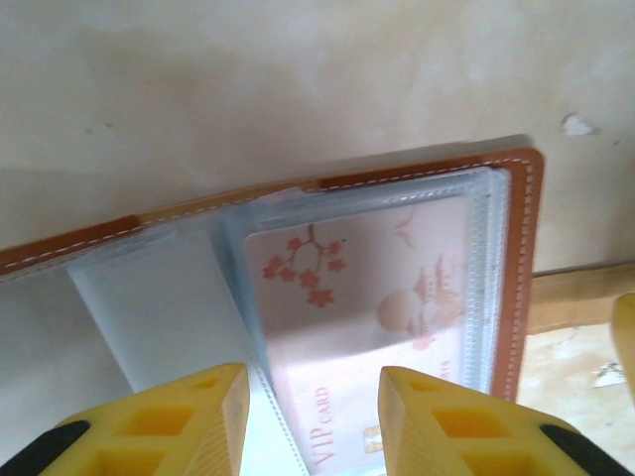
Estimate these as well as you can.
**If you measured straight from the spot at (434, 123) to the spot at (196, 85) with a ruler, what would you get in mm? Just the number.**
57

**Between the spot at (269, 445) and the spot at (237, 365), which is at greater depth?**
spot at (269, 445)

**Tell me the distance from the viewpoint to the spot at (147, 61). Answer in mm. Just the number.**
83

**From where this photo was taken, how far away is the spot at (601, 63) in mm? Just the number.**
95

